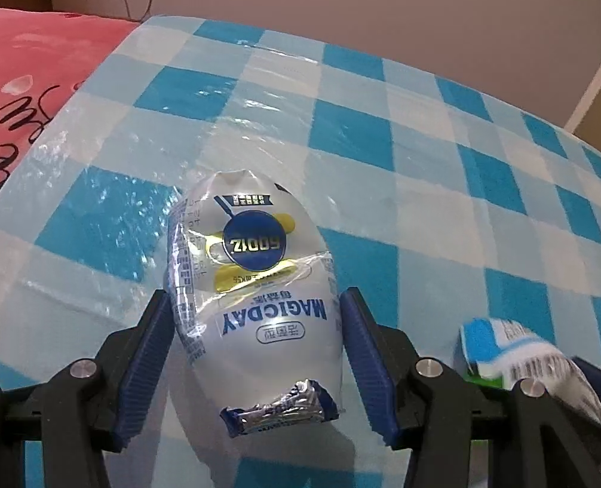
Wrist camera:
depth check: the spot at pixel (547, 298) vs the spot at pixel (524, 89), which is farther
The spot at pixel (524, 89).
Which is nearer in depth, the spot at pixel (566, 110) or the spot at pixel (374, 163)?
The spot at pixel (374, 163).
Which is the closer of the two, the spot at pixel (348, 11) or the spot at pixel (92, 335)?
The spot at pixel (92, 335).
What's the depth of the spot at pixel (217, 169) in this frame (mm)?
188 millimetres.
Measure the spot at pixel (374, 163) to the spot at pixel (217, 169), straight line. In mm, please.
96 millimetres.
